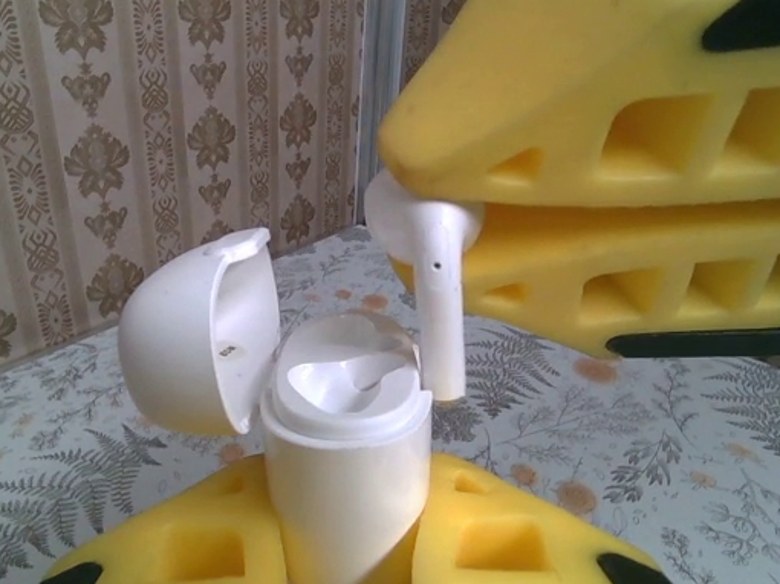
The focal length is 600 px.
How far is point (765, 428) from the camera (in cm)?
50.1
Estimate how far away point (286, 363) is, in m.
0.074
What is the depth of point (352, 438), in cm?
6.3
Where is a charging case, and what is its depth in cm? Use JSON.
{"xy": [346, 479], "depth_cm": 6.3}
